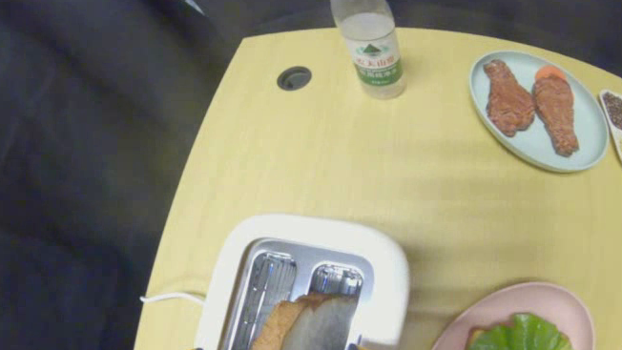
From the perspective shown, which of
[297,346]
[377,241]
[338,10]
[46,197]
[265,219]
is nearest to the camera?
[297,346]

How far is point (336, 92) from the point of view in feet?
1.472

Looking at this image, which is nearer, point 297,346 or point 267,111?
point 297,346

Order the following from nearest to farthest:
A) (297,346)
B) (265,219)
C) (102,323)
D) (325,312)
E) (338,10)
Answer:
(297,346) → (325,312) → (265,219) → (338,10) → (102,323)

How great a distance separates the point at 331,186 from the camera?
379 mm

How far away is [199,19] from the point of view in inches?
22.45

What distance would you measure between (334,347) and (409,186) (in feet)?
0.814

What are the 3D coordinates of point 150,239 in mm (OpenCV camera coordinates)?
(-362, 156, 624)

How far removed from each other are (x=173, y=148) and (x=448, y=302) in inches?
23.87

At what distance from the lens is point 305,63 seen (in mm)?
500

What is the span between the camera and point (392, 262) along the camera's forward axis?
0.522ft

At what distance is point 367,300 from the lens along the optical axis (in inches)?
6.07

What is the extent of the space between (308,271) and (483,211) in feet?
0.791

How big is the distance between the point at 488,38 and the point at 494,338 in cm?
51.7

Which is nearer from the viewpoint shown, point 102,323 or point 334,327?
point 334,327

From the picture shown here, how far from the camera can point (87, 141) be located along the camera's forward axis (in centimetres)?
46.6

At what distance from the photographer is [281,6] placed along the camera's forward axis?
57.4 cm

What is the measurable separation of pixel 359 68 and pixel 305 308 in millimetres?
339

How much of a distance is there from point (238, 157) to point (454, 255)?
0.318 m

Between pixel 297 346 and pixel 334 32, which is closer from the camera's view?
pixel 297 346

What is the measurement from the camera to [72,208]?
0.459 metres

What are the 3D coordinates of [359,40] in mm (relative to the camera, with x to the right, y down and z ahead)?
(56, -174, 317)

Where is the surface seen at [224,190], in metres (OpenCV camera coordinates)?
(-0.119, 0.022, 0.424)
